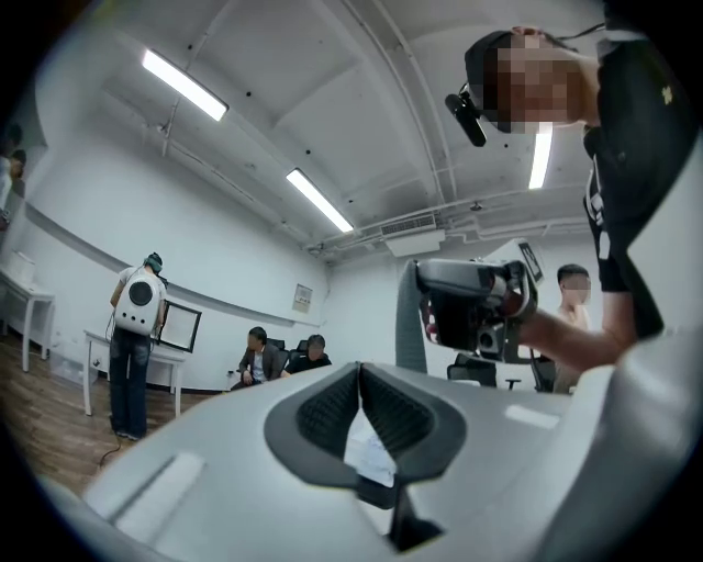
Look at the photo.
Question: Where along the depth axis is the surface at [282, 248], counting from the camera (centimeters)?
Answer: Estimated at 312.4 cm.

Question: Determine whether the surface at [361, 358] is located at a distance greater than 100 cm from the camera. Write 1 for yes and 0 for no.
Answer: 1

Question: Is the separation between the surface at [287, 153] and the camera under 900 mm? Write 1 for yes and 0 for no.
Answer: 0

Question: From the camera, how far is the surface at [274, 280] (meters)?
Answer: I'd estimate 2.900 m.

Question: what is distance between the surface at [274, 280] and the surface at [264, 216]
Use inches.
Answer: 47.9 in

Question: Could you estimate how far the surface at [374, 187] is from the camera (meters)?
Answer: About 2.432 m from the camera.

